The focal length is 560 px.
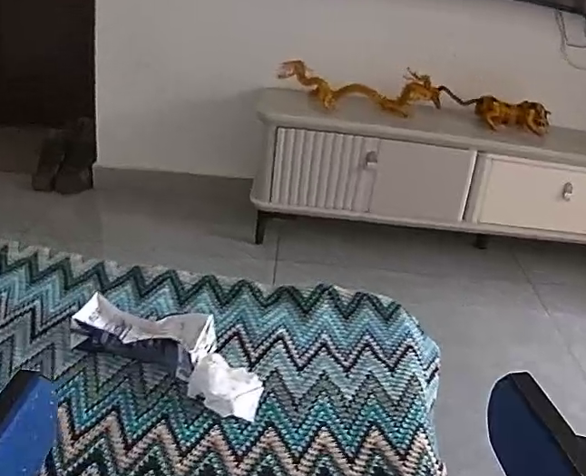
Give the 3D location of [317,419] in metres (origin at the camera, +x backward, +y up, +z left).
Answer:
(-0.457, -0.153, -0.021)

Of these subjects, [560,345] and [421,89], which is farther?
[421,89]

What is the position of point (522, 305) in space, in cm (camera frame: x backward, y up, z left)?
(-152.9, -19.8, -67.0)

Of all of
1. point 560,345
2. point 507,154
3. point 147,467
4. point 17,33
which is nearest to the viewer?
point 147,467

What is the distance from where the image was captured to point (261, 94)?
178.1 centimetres

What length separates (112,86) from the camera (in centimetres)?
181.3

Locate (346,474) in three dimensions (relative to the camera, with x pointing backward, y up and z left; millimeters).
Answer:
(-405, -183, -42)

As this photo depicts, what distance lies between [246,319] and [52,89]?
2.283 metres

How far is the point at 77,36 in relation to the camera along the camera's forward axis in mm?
2295

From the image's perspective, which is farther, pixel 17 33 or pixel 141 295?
pixel 17 33

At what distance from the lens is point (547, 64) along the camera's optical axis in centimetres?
170.4

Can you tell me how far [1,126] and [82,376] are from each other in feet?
8.264

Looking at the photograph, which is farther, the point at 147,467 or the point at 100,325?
the point at 100,325

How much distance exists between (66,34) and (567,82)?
6.912ft

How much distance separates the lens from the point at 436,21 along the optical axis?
1.647 meters

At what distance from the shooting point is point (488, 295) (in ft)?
5.116

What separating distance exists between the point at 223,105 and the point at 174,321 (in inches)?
55.58

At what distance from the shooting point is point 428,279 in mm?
1612

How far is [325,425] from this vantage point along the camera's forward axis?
1.481 ft

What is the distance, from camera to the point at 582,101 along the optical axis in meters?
1.754

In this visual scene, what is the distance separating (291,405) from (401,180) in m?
1.217

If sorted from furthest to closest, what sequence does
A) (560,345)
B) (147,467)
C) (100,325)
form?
(560,345), (100,325), (147,467)

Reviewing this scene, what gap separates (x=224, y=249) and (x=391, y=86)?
0.747 meters
